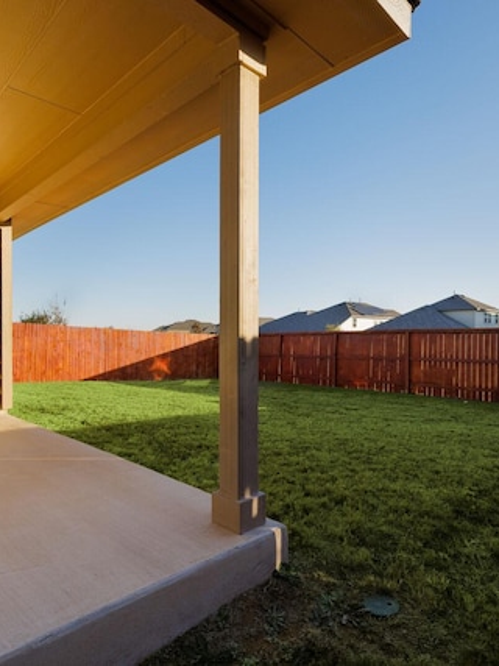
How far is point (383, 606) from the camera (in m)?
1.438
